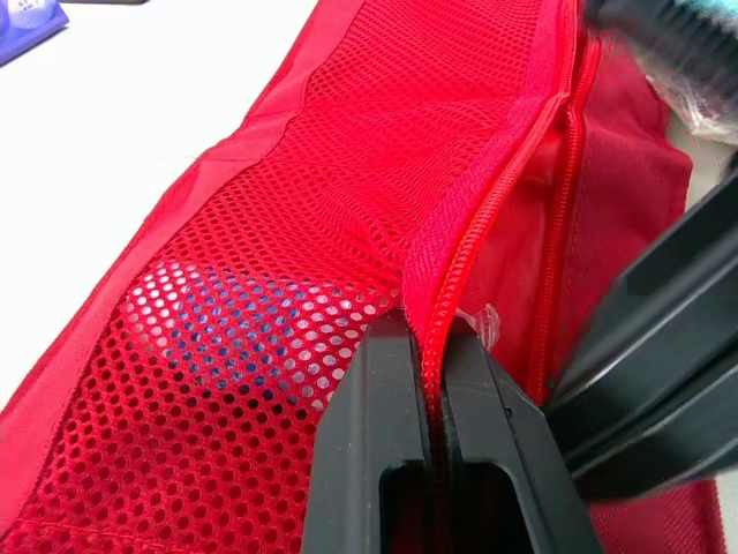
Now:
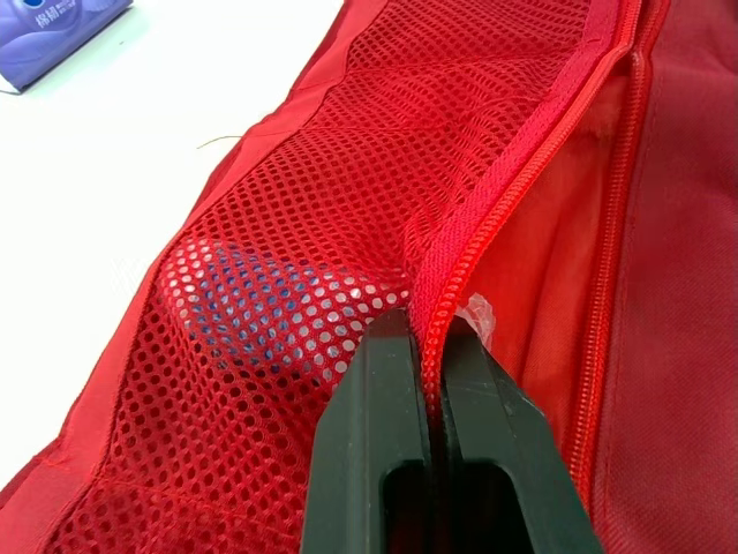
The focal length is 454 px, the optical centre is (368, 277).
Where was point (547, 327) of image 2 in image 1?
hidden
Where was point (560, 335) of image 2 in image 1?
hidden
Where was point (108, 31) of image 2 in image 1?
[42, 50]
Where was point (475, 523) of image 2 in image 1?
on the gripper
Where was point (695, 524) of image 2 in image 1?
out of view
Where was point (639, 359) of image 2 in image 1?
hidden
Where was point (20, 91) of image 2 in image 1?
out of view
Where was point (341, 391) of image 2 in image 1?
on the gripper
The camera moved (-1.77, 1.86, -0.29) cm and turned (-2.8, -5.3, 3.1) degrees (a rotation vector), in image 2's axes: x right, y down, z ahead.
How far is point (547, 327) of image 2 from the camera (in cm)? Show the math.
In image 1: hidden, so can't triangulate
Depth ~ 10.9 cm
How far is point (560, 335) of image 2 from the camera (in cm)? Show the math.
In image 1: hidden, so can't triangulate
Depth ~ 10.8 cm
